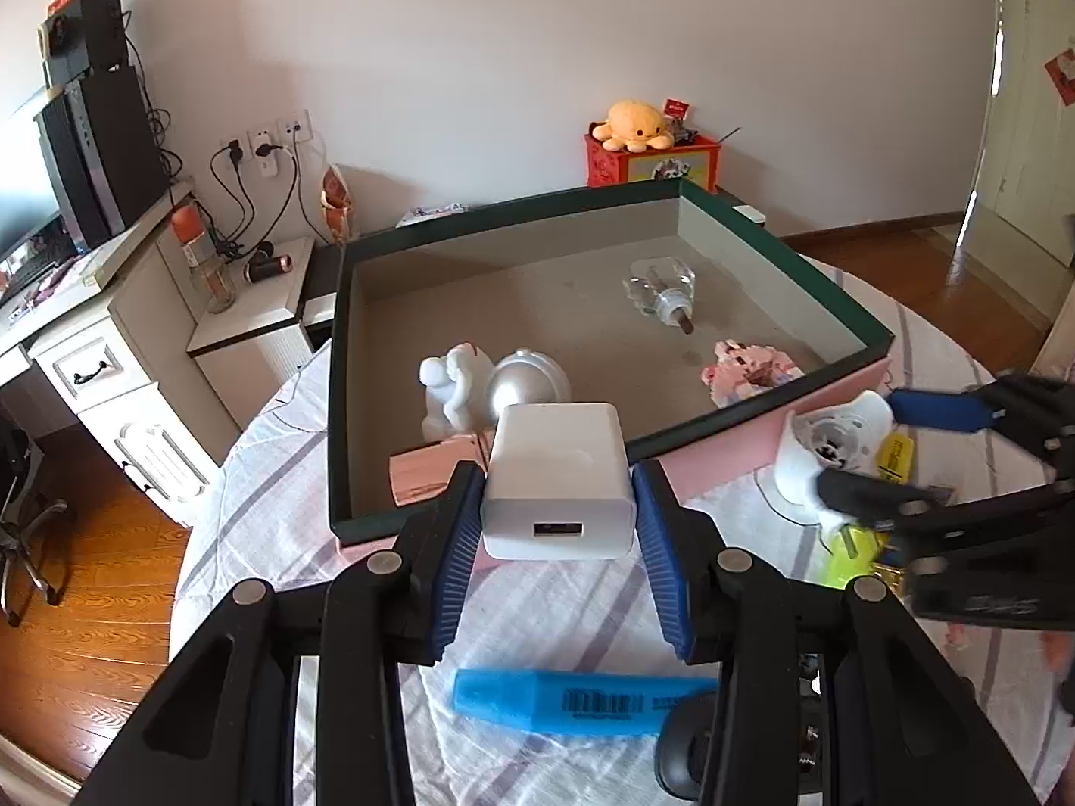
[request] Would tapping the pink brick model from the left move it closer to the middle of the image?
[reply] no
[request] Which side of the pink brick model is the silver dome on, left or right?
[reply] left
